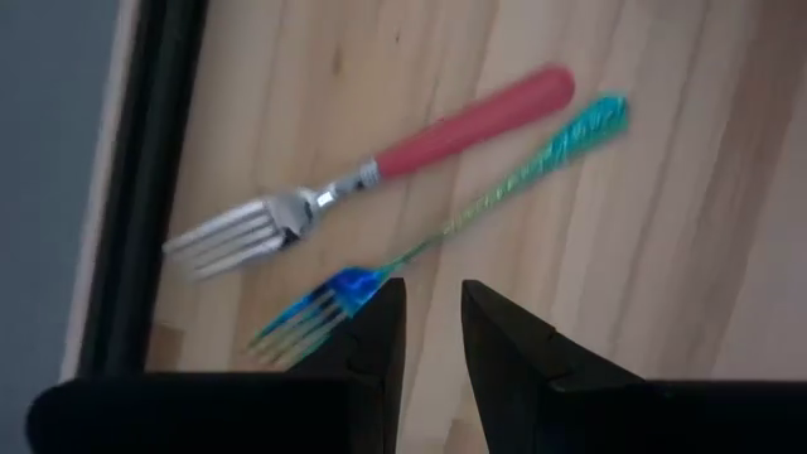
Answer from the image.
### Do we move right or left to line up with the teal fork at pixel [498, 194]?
right

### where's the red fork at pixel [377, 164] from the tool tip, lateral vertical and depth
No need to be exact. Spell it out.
left two centimetres, then up two centimetres, then forward eight centimetres

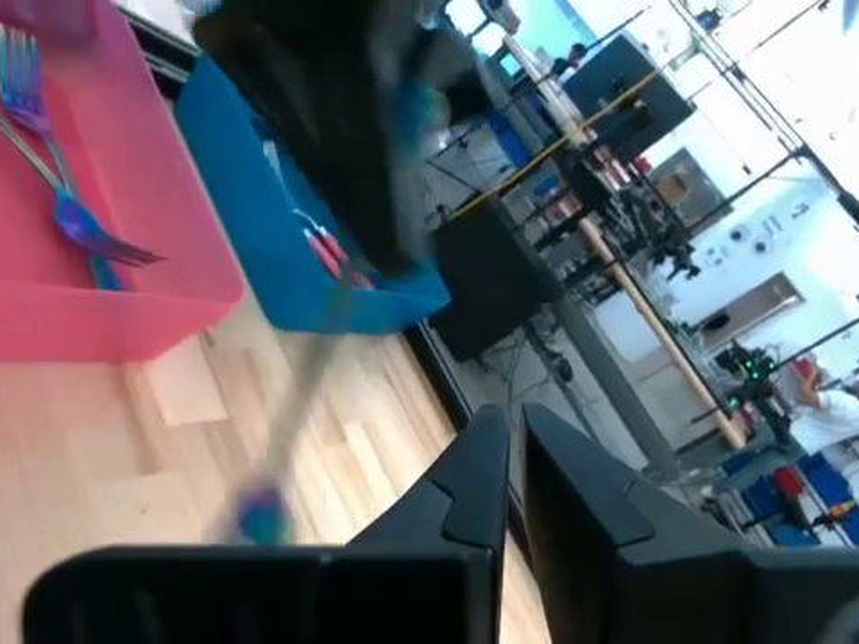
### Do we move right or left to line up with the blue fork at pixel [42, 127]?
left

